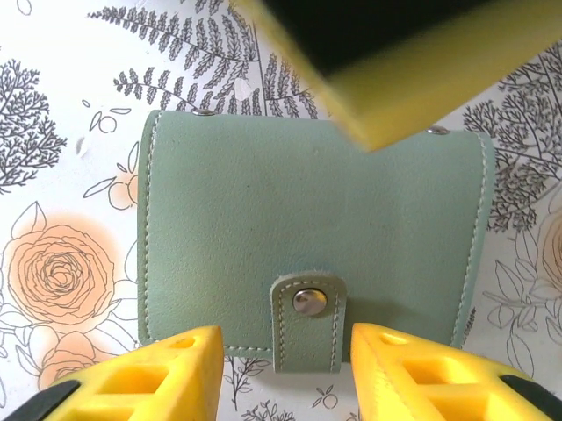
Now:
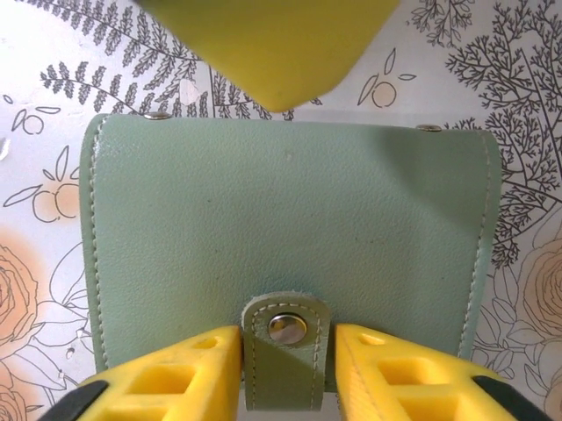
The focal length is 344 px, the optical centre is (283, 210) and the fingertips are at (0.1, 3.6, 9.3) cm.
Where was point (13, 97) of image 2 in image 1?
[90, 101]
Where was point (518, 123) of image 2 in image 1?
[531, 103]
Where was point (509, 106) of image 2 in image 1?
[522, 88]
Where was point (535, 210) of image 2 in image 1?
[549, 179]
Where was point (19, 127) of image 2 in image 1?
[96, 127]
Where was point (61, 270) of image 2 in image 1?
[134, 252]
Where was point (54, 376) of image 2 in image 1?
[130, 347]
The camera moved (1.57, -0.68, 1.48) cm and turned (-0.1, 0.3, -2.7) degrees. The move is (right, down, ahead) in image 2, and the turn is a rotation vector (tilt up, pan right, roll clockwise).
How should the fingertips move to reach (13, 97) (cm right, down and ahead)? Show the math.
In image 1: (90, 101)
Lens distortion: small
Corrected for the turn = (90, 101) rotated by (0.1, -0.3, 2.7) degrees = (93, 91)
Parallax in x = 93 - 13 = 80 px
Pixels from centre = 93 - 283 = -190 px
Depth = (focal length * move right - pixels from centre * move ahead) / parallax = (344 * 1.57 - (-190) * 1.48) / 80 = (540.08 - (-281.2)) / 80 = 821.28 / 80 = 10.3 cm
Right of the camera = (x - centre x) * depth / focal length = (13 - 283) * 10.3 / 344 = -8.1 cm
Down from the camera = (y - centre y) * depth / focal length = (97 - 210) * 10.3 / 344 = -3.4 cm
From the fingertips = (right, down, depth) - fingertips = (-8.1, -3.4, 10.3) - (0.1, 3.6, 9.3) = (-8.2, -7.0, 1.0) cm
Would closing now pinch that exact spot? no
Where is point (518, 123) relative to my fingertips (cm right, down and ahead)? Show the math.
In image 1: (531, 103)
Lens distortion: small, but there's too little parallax to triangulate reliably
Depth ≈ 10.4 cm
Right of the camera = (x - centre x) * depth / focal length = (518 - 283) * 10.4 / 344 = 7.1 cm
Down from the camera = (y - centre y) * depth / focal length = (123 - 210) * 10.4 / 344 = -2.6 cm
From the fingertips = (right, down, depth) - fingertips = (7.1, -2.6, 10.4) - (0.1, 3.6, 9.3) = (7.0, -6.2, 1.1) cm
Would closing now pinch that exact spot? no
